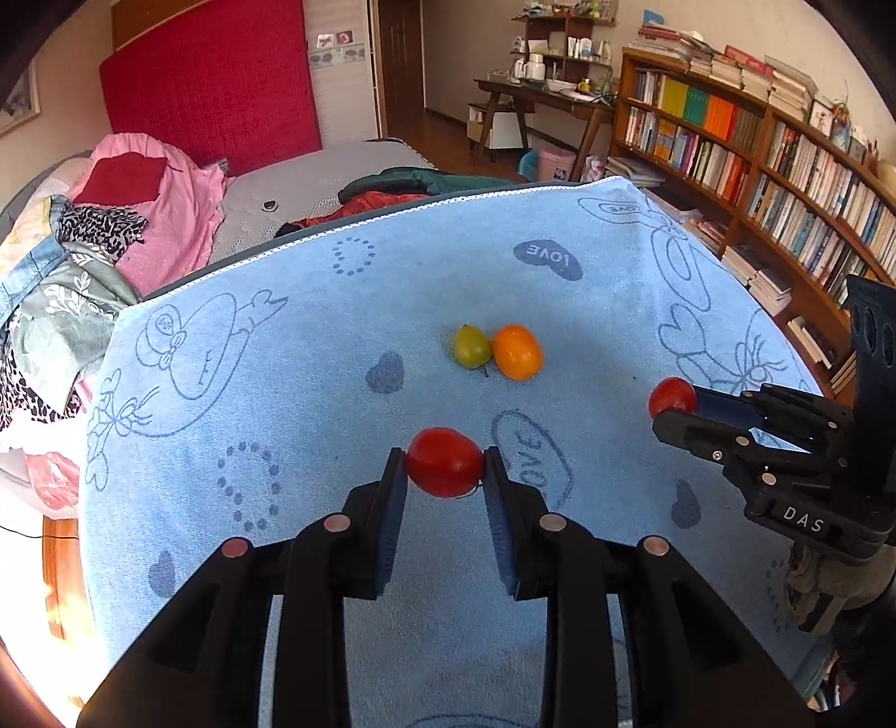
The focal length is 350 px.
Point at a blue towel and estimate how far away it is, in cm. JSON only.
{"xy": [335, 335], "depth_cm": 27.7}
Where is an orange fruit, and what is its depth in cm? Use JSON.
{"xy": [517, 352], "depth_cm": 23.7}
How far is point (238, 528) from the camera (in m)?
0.18
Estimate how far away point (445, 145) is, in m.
2.77
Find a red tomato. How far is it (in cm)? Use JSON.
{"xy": [442, 461], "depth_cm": 11.2}
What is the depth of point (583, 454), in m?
0.22
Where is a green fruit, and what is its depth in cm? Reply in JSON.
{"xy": [472, 346], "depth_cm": 24.6}
